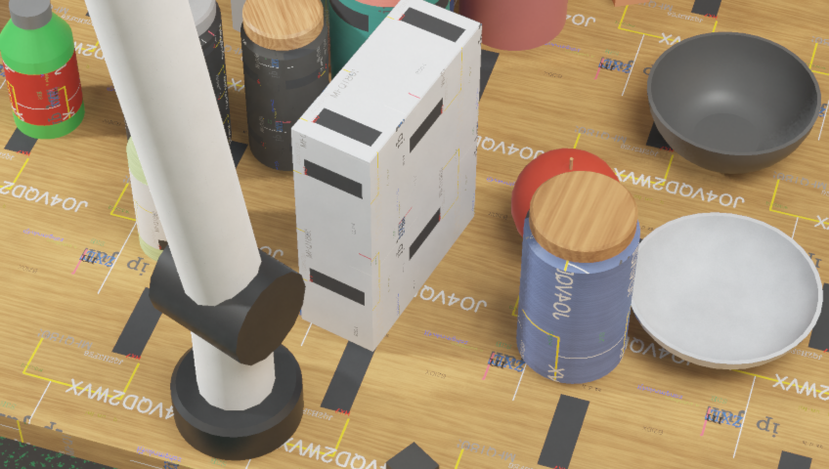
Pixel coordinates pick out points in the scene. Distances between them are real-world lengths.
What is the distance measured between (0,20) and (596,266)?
1609 mm

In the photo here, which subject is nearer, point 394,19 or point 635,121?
point 394,19

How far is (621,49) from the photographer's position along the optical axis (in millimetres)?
1675

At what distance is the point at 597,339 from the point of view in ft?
4.653

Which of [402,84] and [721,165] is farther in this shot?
[721,165]

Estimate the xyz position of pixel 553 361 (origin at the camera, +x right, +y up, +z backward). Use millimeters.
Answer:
(95, -86, -1437)

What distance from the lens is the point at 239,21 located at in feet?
5.497

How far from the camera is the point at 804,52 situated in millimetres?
1674

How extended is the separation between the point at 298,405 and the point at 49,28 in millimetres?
351

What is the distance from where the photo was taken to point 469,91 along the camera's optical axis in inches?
56.78

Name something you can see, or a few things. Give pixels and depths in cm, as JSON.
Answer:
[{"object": "bowl", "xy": [732, 101], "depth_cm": 162.8}]

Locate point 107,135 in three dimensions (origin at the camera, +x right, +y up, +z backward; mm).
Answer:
(-234, 76, -1611)

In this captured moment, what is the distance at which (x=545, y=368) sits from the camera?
1447mm

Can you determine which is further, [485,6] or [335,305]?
[485,6]

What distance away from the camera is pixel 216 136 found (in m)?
1.191

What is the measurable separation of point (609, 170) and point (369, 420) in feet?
0.822

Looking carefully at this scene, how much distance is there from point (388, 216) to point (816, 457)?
1.084 feet

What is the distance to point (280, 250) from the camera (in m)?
1.537
